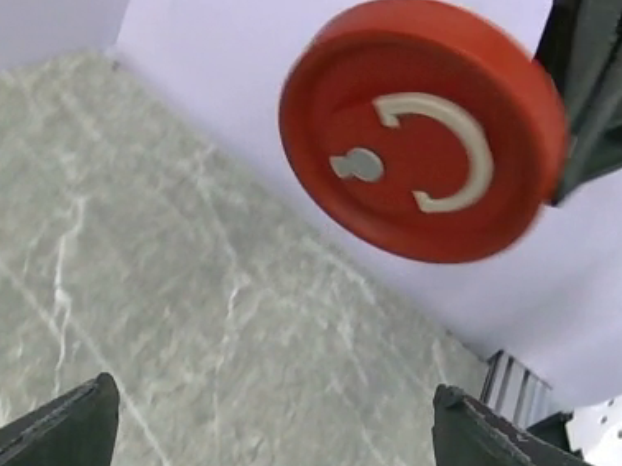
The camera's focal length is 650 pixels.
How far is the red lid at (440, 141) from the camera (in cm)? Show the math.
True size ≈ 10.5 cm
Edge pixels: (307, 49), (539, 209)
Apparent size = √((539 − 307)² + (209 − 49)²) = 282 px
Depth = focal length × true size / apparent size = 650 × 10.5 / 282 = 24.2 cm
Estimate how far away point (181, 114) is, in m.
0.908
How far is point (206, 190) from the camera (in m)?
0.811
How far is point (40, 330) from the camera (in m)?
0.565
